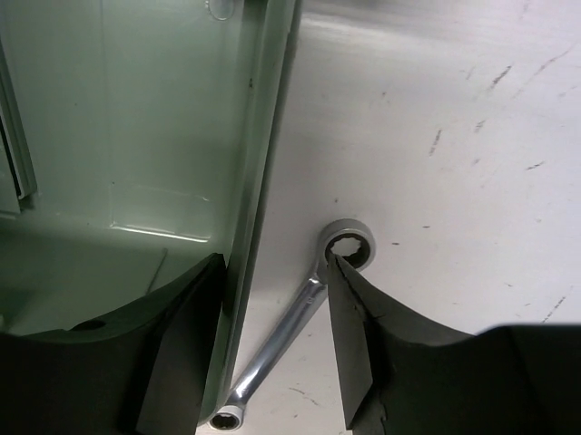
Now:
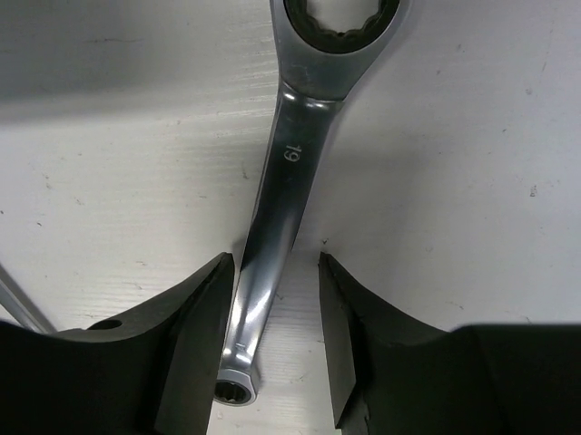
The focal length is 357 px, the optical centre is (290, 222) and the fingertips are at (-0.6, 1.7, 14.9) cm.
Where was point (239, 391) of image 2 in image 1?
[230, 420]
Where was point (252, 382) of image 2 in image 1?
[241, 413]
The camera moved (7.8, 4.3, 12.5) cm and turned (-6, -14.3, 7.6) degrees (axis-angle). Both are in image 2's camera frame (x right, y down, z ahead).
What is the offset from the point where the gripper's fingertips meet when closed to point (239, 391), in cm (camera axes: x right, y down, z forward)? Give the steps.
Same point in image 1: (230, 420)
Lens distortion: small
Corrected for the turn = (230, 420) rotated by (6, 14.3, -7.6) degrees = (343, 373)
Disparity in x = 343 - 239 = 104 px
Pixels from centre = 343 - 290 = 53 px
Depth = (focal length * move right - pixels from centre * move ahead) / disparity = (357 * 7.8 - 53 * 12.5) / 104 = (2784.6 - 662.5) / 104 = 2122.1 / 104 = 20.4 cm
Right of the camera = (x - centre x) * depth / focal length = (239 - 290) * 20.4 / 357 = -2.9 cm
Down from the camera = (y - centre y) * depth / focal length = (391 - 222) * 20.4 / 357 = 9.7 cm
From the fingertips = (right, down, depth) - fingertips = (-2.9, 9.7, 20.4) - (-0.6, 1.7, 14.9) = (-2.3, 8.0, 5.5) cm
Would closing now pinch that exact spot? no
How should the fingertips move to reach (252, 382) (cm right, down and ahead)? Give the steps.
Same point in image 1: (241, 413)
Lens distortion: small
Corrected for the turn = (241, 413) rotated by (6, 14.3, -7.6) degrees = (353, 367)
Disparity in x = 353 - 252 = 101 px
Pixels from centre = 353 - 290 = 63 px
Depth = (focal length * move right - pixels from centre * move ahead) / disparity = (357 * 7.8 - 63 * 12.5) / 101 = (2784.6 - 787.5) / 101 = 1997.1 / 101 = 19.8 cm
Right of the camera = (x - centre x) * depth / focal length = (252 - 290) * 19.8 / 357 = -2.1 cm
Down from the camera = (y - centre y) * depth / focal length = (382 - 222) * 19.8 / 357 = 8.9 cm
From the fingertips = (right, down, depth) - fingertips = (-2.1, 8.9, 19.8) - (-0.6, 1.7, 14.9) = (-1.5, 7.2, 4.9) cm
Would closing now pinch that exact spot? no
